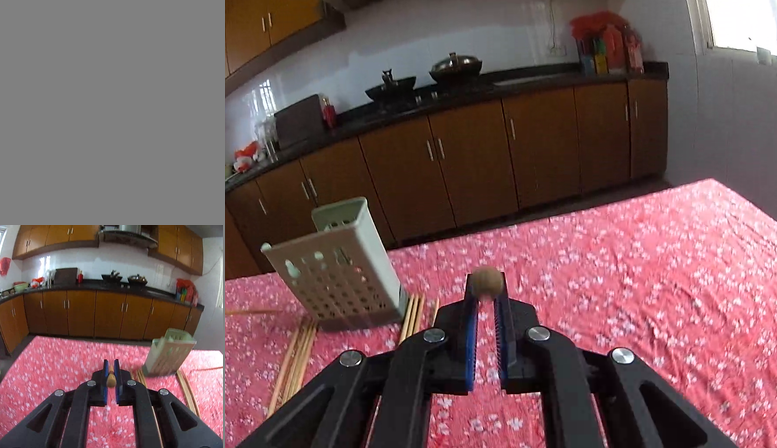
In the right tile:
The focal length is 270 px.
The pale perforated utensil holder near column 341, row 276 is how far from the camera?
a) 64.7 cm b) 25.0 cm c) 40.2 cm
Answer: b
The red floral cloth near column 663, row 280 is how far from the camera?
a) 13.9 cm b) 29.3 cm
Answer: b
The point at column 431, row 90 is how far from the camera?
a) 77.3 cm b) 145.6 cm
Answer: b
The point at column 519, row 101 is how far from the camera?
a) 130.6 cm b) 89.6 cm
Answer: a
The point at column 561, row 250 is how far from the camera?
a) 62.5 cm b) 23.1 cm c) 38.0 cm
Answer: c
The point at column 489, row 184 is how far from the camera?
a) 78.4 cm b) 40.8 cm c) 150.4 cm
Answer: c
